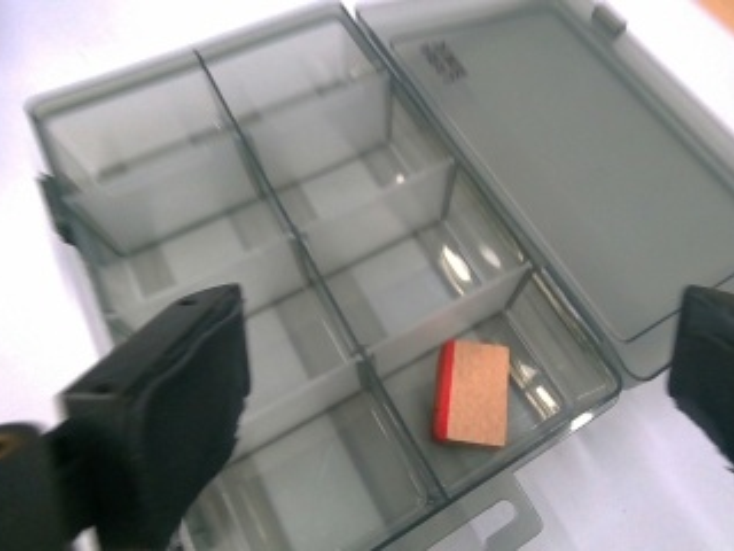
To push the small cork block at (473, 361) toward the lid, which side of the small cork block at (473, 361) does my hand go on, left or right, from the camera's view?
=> Left
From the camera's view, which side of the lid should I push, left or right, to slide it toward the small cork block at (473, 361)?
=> Right
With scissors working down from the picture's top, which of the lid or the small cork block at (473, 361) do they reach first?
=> The lid
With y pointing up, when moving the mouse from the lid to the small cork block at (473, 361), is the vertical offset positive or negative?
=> Negative
